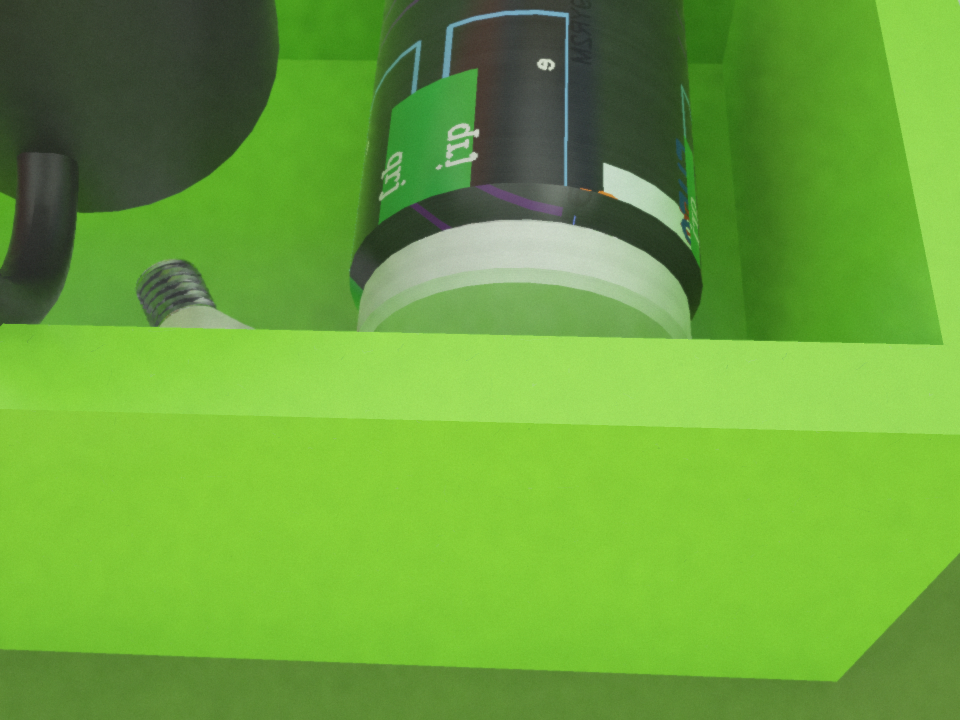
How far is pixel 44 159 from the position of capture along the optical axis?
0.183m

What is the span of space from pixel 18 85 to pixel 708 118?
21.6 centimetres

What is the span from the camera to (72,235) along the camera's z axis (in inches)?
7.32

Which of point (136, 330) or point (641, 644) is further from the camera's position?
point (641, 644)

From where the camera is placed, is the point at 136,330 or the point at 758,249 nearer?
the point at 136,330

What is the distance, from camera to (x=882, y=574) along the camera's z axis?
0.185m

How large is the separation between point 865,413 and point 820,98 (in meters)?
0.095

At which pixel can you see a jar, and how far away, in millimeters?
[529,172], 214 millimeters

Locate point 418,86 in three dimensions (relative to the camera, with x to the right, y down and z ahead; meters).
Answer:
(-0.013, -0.059, 0.238)

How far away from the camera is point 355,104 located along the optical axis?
332mm

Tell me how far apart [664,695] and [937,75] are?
142 mm

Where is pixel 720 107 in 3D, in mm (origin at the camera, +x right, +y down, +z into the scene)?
(72, -75, 327)

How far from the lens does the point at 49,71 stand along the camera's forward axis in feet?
0.515

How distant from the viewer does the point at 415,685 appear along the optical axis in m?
0.245

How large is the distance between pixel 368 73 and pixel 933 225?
218 mm

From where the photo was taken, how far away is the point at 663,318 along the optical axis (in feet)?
0.713

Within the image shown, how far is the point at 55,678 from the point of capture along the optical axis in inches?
9.80

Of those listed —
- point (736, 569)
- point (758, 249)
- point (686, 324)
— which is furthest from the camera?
point (758, 249)
